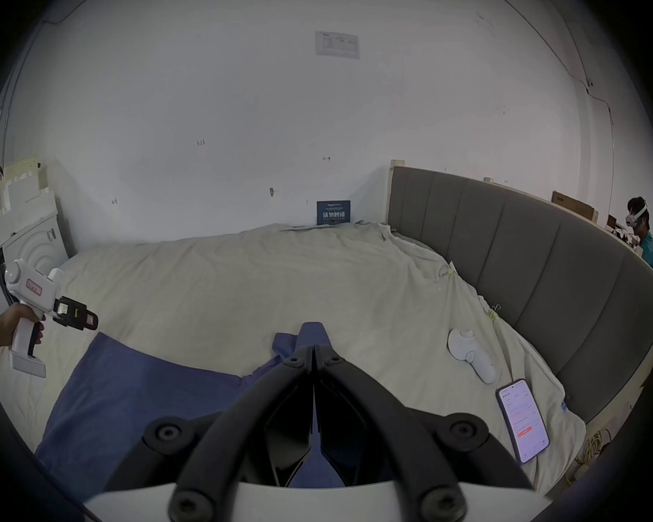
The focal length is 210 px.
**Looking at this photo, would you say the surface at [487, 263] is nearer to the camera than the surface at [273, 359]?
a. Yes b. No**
b

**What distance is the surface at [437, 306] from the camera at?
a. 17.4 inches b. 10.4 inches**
a

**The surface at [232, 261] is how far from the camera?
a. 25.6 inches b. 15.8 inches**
a

